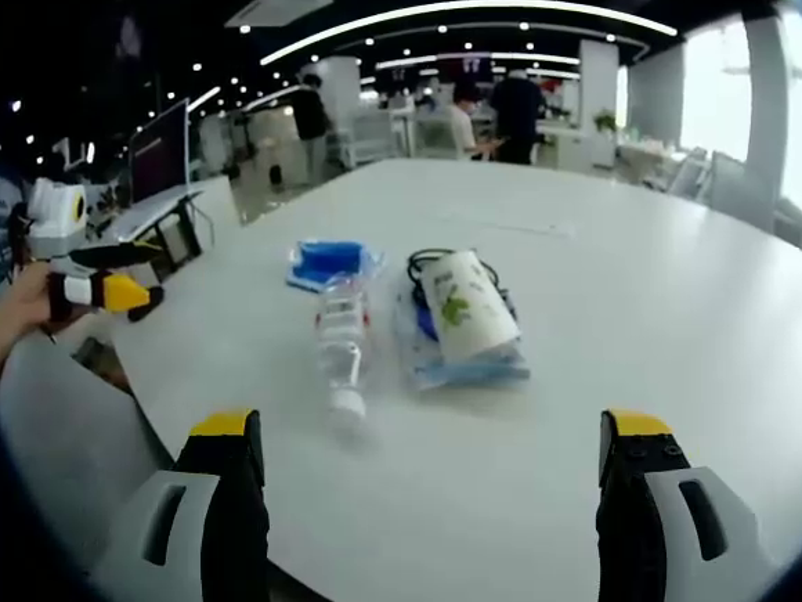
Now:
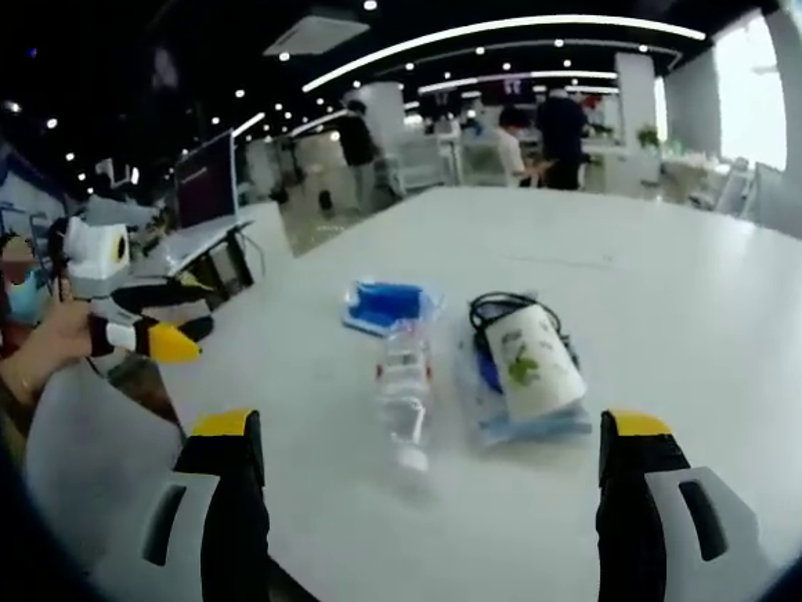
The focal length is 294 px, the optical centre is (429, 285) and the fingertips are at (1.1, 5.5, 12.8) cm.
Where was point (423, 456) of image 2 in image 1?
[360, 399]
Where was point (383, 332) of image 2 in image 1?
[324, 288]
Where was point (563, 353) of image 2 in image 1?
[496, 298]
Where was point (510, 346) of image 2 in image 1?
[442, 287]
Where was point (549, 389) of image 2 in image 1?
[480, 329]
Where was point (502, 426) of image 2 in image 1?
[437, 370]
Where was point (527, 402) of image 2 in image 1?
[459, 342]
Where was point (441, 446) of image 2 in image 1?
[379, 391]
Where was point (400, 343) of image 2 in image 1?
[338, 294]
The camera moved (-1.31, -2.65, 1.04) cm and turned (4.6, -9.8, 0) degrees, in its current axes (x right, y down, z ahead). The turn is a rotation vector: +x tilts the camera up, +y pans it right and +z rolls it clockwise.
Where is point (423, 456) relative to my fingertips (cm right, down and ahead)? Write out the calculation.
Same point in image 1: (360, 399)
Lens distortion: too large to triangulate
Depth by eye ≈ 22.1 cm
Right of the camera ≈ -0.5 cm
Down from the camera ≈ 14.6 cm
From the fingertips = (right, down, depth) - fingertips = (-0.5, 14.6, 22.1) - (1.1, 5.5, 12.8) = (-1.6, 9.1, 9.3) cm
Between the fingers? no
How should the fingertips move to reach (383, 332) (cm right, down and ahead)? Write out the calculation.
Same point in image 1: (324, 288)
Lens distortion: small
Without the rotation = (324, 288) rotated by (-4.6, 9.8, 0) degrees = (378, 311)
Disparity in y = 311 - 332 = -21 px
Pixels from centre = 311 - 285 = 26 px
Depth = (focal length × move down - pixels from centre × move ahead) / disparity = (294 × (-2.65) - 26 × 1.04) / (-21) = (-779.1 - 27.04) / (-21) = -806.14 / (-21) = 38.4 cm
Right of the camera = (x - centre x) × depth / focal length = (383 - 429) × 38.4 / 294 = -6.0 cm
Down from the camera = (y - centre y) × depth / focal length = (332 - 285) × 38.4 / 294 = 6.1 cm
From the fingertips = (right, down, depth) - fingertips = (-6.0, 6.1, 38.4) - (1.1, 5.5, 12.8) = (-7.1, 0.6, 25.6) cm
Between the fingers? no
